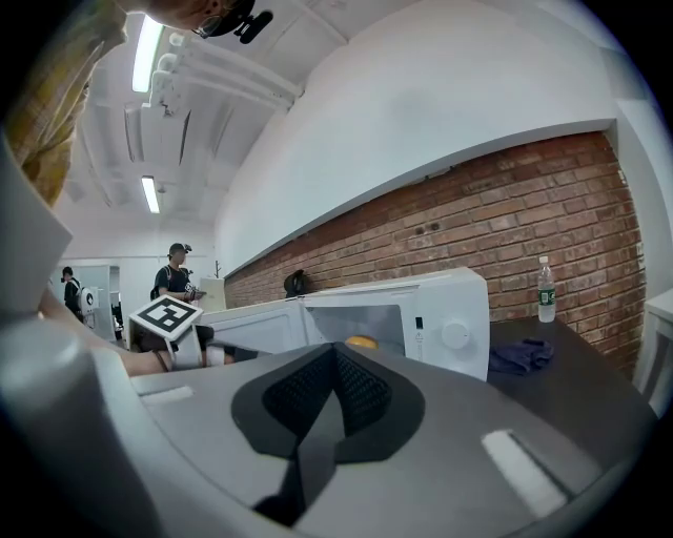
(1) In terms of depth, which comes first from the camera: the spot at pixel (211, 156) or the microwave located at (421, 310)?
Solution: the microwave located at (421, 310)
(2) What's the camera depth reading for the spot at pixel (294, 331) (centimetres)? Roughly is fine.
Solution: 42cm
(3) What's the range from the camera to the spot at pixel (322, 162) (centimetres)? Roughly is fine.
Solution: 90cm
(4) quick check: the spot at pixel (445, 213) or the spot at pixel (204, 240) closer to cam?
Solution: the spot at pixel (445, 213)
